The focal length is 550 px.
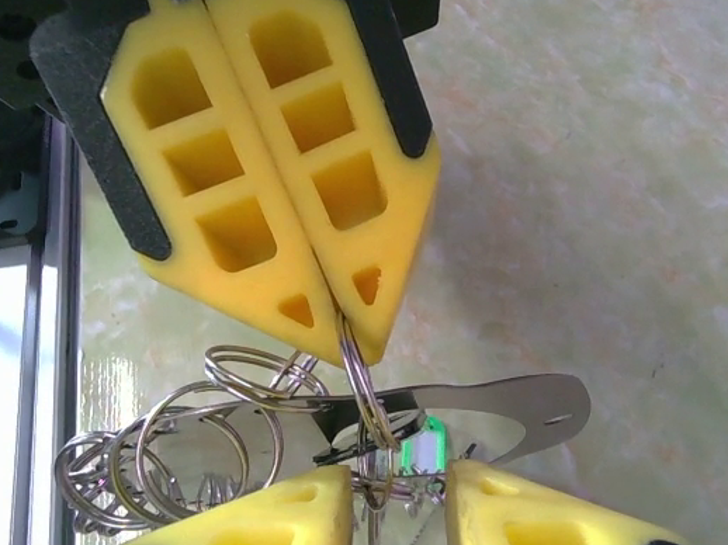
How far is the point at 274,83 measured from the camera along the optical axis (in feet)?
0.295

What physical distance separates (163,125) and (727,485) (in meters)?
0.344

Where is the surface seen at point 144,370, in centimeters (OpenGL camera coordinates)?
(-12.6, -5.6, -31.9)

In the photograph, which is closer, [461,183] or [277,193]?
[277,193]

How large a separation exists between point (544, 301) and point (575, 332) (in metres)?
0.027

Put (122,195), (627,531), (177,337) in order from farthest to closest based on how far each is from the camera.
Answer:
1. (177,337)
2. (122,195)
3. (627,531)

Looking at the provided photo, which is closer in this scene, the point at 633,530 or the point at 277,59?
the point at 633,530

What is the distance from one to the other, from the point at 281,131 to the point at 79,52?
0.032 meters

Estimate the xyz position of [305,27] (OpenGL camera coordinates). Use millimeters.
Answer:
(-9, 38, -85)

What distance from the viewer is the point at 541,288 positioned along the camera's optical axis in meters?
0.352

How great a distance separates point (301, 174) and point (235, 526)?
0.051 m

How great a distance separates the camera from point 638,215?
0.383 m

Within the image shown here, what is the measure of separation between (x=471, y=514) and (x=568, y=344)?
0.286 meters

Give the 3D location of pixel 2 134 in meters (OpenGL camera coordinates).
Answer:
(-0.240, 0.092, -0.371)

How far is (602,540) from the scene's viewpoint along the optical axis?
0.064m

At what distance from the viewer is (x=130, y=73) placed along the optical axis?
0.273 ft

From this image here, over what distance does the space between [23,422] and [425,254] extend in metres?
0.253

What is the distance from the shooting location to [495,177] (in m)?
0.396

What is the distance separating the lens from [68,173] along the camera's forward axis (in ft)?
1.271

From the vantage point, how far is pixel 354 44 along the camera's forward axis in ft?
0.277

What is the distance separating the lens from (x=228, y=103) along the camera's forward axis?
3.32 inches

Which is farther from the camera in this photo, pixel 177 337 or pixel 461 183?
pixel 461 183

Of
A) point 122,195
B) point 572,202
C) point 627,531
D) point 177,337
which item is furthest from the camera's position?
point 572,202
